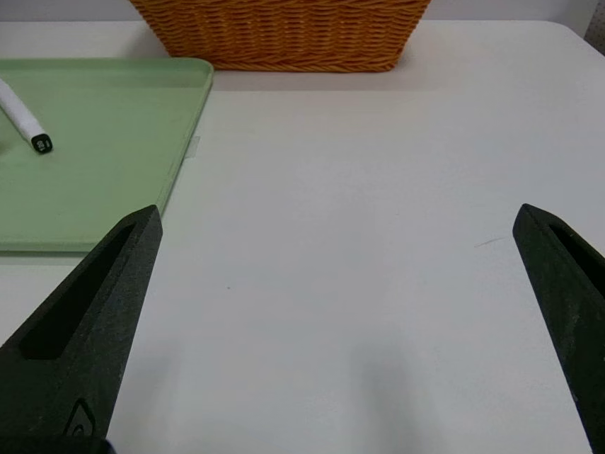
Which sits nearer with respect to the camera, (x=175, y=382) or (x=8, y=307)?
(x=175, y=382)

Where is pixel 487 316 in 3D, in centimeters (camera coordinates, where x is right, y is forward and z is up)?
(9.1, 22.6, -4.4)

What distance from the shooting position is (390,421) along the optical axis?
0.186 metres

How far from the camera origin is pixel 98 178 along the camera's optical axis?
1.030 ft

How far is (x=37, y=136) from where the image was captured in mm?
332

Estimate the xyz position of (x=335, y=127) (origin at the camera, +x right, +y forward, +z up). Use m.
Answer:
(0.026, 0.367, 0.078)

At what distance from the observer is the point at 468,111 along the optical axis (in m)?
0.390

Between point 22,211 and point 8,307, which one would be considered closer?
point 8,307

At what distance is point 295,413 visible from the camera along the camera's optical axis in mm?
189

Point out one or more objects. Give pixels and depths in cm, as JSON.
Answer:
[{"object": "orange basket", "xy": [286, 31], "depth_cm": 41.9}, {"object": "bench", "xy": [336, 300], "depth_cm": 23.4}]

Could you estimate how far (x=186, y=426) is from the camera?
18.4 centimetres

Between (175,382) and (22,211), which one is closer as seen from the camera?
(175,382)

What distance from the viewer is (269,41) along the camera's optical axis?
42.9 centimetres

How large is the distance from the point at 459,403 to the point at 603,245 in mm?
146

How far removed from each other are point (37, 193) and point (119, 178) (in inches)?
2.06

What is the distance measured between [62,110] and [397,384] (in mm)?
350

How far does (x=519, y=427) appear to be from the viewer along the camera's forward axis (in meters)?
0.183
